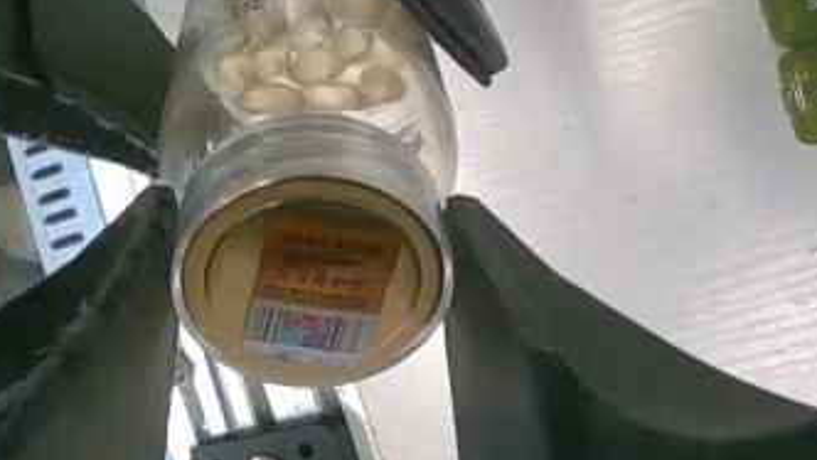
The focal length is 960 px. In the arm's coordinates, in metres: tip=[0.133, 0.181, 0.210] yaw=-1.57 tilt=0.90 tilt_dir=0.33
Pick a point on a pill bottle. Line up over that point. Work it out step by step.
Pill bottle: pixel (308, 151)
Where the gripper would land: (535, 125)
Gap right in the image ≈ 0.006 m (measured parallel to the ground, though from here the point appears left of the landing spot)
Gap up in the image ≈ 0.011 m (measured parallel to the ground, though from here the point appears below the landing spot)
Image right, in the arm's axes = (cos(yaw), sin(yaw)) = (cos(-1.57), sin(-1.57)) = (0.001, -1.000)
Image up, in the arm's axes = (-sin(yaw), cos(yaw)) = (1.000, 0.001)
Move = gap right × image right + gap up × image up = 0.006 × (0.001, -1.000) + 0.011 × (1.000, 0.001) = (0.011, -0.006) m
New position = tip + move = (0.133, 0.181) + (0.011, -0.006) = (0.144, 0.175) m
Distance to move = √(0.011² + (-0.006)²) = 0.013 m
Lined up before moving (within 0.02 m)? 0.013 < 0.02, so yes
